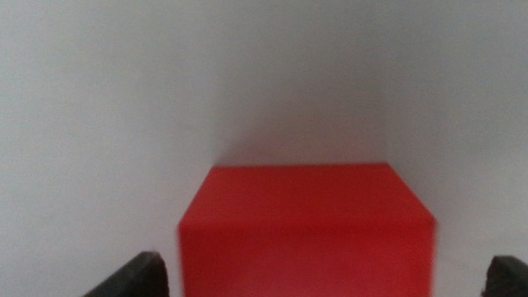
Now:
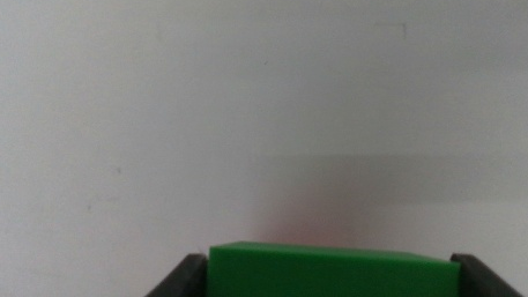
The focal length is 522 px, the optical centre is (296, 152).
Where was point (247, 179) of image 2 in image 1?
[213, 39]
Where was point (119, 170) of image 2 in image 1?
[14, 36]
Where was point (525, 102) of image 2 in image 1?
out of view
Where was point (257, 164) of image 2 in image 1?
[225, 14]
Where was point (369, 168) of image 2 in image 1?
[397, 9]
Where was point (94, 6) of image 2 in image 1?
out of view
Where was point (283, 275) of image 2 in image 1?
moved
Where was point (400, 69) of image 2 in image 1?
out of view
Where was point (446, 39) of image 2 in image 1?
out of view
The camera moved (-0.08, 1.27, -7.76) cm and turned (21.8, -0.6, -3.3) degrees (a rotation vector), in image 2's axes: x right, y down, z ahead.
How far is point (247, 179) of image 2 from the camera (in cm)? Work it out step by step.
Same point in image 1: (213, 39)
Lens distortion: small
Corrected for the turn = (213, 39) rotated by (-21.8, 0.6, 3.3) degrees = (220, 236)
Shift in y = 236 - 179 = 57 px
Pixels from centre = 236 - 152 = 84 px
Depth = (focal length * move down - pixels from centre * move ahead) / shift = (522 * 1.27 - 84 * (-7.76)) / 57 = (662.94 - (-651.84)) / 57 = 1314.78 / 57 = 23.1 cm
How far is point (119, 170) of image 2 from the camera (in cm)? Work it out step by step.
Same point in image 1: (14, 36)
Lens distortion: small
Corrected for the turn = (14, 36) rotated by (-21.8, 0.6, 3.3) degrees = (27, 222)
Shift in x = 27 - 119 = -92 px
Pixels from centre = 27 - 296 = -269 px
Depth = (focal length * move right - pixels from centre * move ahead) / shift = (522 * (-0.08) - (-269) * (-7.76)) / (-92) = (-41.76 - 2087.44) / (-92) = -2129.2 / (-92) = 23.1 cm
